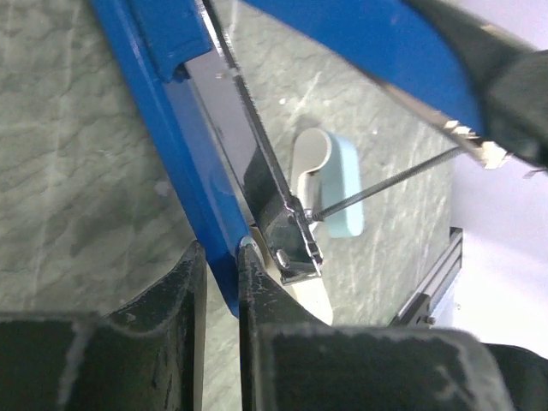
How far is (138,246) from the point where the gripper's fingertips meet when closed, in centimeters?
4.0

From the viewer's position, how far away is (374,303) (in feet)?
1.22

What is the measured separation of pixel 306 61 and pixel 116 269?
0.563 ft

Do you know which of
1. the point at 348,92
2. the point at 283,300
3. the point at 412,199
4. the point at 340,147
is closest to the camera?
the point at 283,300

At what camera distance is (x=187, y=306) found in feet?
0.28

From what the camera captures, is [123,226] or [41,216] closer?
[41,216]

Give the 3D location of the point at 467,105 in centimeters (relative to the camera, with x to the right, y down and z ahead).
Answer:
(5.4, -2.8, 10.9)

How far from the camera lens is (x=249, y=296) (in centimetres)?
9.0

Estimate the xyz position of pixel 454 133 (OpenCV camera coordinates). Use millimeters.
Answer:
(56, -23, 121)

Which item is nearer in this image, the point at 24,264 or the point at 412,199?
the point at 24,264

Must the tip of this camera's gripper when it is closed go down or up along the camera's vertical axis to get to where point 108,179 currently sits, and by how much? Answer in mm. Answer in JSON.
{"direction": "up", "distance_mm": 29}

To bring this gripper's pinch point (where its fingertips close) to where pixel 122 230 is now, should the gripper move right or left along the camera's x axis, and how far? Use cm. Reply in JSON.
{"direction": "left", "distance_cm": 4.3}

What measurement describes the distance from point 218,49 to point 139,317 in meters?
0.09

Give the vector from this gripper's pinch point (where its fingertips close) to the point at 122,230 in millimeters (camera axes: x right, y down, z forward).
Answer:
(-44, -8, 0)

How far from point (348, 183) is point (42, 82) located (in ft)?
0.53

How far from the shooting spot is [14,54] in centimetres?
11.1

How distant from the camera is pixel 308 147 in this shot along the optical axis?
9.02 inches

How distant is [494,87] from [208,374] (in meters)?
0.10

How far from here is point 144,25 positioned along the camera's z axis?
0.11 m

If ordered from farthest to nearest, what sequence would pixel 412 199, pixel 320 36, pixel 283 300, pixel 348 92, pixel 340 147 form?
pixel 412 199 → pixel 348 92 → pixel 340 147 → pixel 320 36 → pixel 283 300

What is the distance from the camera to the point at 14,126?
11.3 cm

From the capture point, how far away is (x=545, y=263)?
0.57 meters

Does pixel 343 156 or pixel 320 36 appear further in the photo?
pixel 343 156

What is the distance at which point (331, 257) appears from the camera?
0.29 metres

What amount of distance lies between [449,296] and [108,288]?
0.59 meters

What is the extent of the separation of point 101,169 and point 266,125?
0.339 feet

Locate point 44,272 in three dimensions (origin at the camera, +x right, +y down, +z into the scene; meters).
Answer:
(-0.082, 0.024, 0.125)
